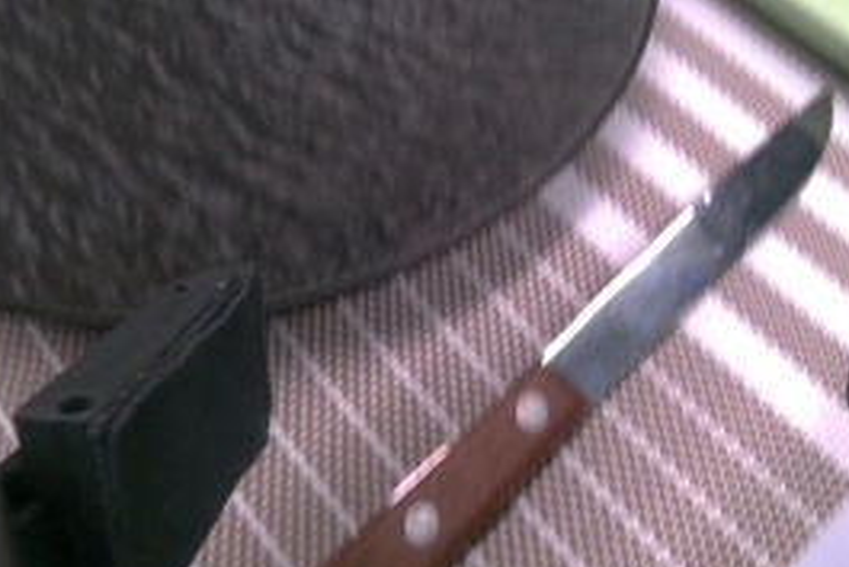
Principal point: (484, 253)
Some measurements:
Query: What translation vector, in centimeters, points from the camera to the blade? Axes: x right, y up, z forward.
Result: 3.2, -1.3, 15.0
